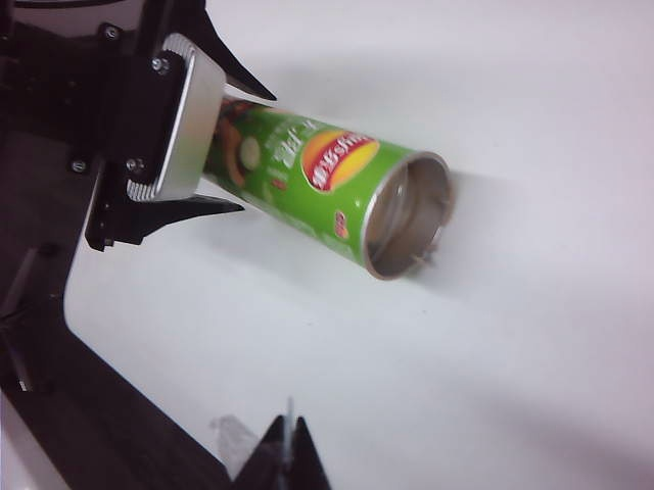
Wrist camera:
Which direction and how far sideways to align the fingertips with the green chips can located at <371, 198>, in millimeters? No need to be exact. 24 millimetres to the right
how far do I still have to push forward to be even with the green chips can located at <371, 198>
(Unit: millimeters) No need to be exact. 133 millimetres
